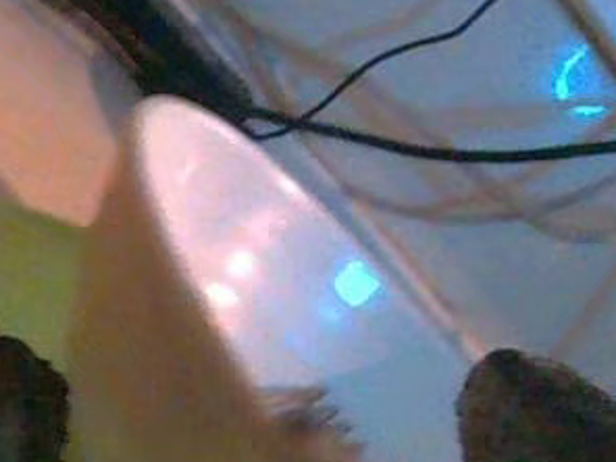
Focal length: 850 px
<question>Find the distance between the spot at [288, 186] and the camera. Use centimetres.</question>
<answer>approx. 21.2 centimetres</answer>
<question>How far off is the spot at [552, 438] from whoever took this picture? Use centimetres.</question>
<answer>approx. 8.5 centimetres</answer>
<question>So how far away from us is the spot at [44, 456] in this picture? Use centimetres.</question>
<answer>approx. 8.5 centimetres</answer>
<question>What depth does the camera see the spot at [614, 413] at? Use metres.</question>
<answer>approx. 0.087 metres</answer>
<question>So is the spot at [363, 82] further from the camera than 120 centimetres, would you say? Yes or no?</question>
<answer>no</answer>
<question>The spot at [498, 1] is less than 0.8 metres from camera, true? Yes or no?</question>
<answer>yes</answer>
